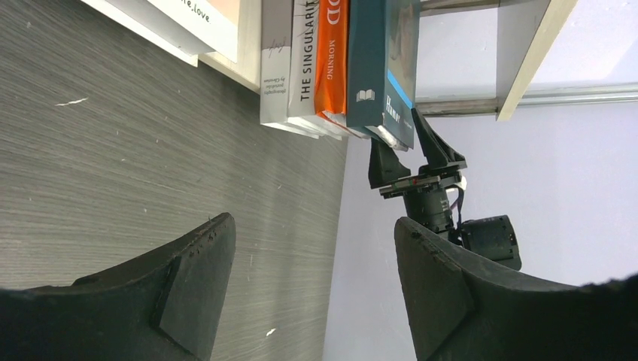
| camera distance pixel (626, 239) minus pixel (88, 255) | 390 millimetres. |
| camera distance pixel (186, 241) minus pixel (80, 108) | -152 millimetres. |
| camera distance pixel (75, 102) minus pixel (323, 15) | -86 millimetres. |
